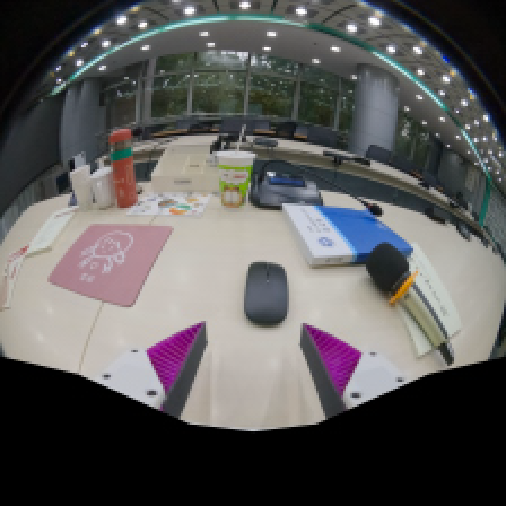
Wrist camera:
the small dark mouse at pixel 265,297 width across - 5.6 cm
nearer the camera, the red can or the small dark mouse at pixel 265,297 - the small dark mouse
